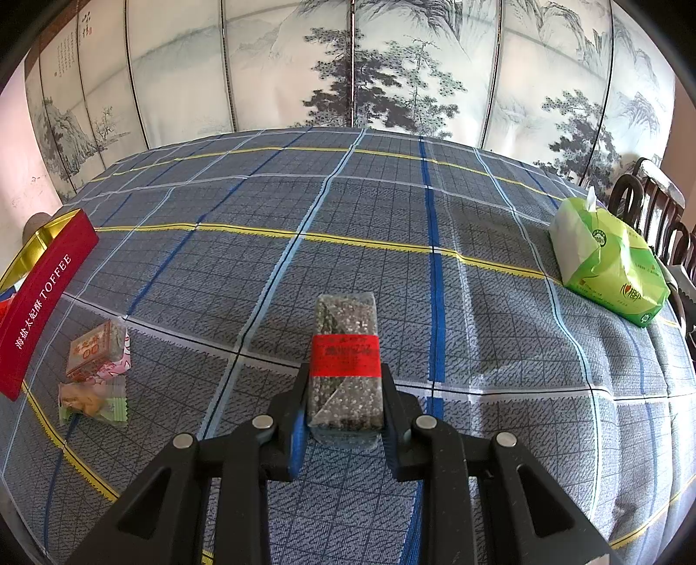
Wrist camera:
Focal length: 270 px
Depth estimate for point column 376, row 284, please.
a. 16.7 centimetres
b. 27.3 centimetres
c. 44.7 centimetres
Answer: a
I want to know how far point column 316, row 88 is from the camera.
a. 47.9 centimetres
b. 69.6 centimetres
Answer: b
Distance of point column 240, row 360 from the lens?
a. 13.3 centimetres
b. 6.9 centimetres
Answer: a
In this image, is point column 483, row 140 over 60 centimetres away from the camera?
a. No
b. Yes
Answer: b
